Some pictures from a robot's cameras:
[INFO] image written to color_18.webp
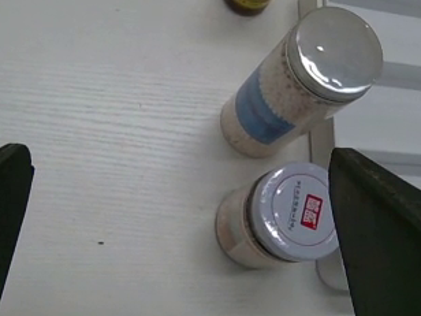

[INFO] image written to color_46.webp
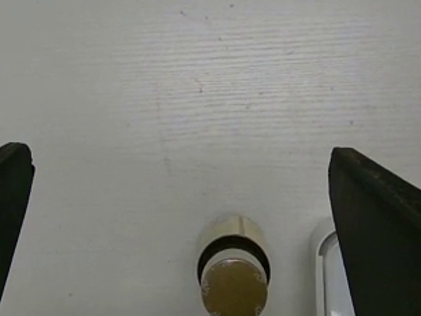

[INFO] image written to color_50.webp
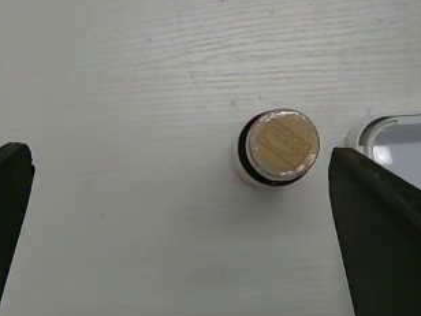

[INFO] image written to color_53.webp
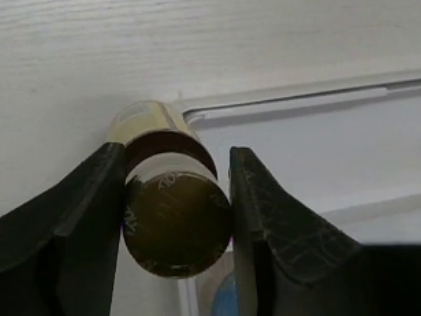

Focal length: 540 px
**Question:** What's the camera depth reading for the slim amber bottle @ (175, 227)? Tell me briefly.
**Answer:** 13.7 cm, roughly.

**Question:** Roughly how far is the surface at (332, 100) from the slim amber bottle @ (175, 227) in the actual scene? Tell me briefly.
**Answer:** It comes to 20.5 cm.

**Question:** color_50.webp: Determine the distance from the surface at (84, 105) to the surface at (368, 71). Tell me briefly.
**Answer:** roughly 19.6 cm

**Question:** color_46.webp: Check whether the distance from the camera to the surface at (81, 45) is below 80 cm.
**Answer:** Yes

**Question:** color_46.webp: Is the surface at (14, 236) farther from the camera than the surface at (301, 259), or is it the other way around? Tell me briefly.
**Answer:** It would be the surface at (301, 259).

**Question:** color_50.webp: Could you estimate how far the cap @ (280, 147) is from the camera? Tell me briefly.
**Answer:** Its depth is about 21.2 cm.

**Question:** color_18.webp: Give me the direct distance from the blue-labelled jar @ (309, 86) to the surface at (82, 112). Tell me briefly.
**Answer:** Looks like 18.7 cm.

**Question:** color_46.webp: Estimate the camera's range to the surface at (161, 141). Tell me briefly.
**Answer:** Depth: 38.6 cm.

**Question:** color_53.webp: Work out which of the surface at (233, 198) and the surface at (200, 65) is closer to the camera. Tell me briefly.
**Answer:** It looks like the surface at (233, 198) is nearer.

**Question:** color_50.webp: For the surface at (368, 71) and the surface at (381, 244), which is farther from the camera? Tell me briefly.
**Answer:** The surface at (368, 71) is deeper.

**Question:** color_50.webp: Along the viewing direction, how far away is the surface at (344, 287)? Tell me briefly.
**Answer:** Approximately 35.9 cm.

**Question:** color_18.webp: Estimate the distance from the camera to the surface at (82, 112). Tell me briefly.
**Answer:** The depth is 41.2 cm.

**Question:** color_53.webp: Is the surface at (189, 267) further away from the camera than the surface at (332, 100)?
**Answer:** No

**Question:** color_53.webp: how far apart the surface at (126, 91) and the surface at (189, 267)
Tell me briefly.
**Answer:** Close to 21.3 cm.

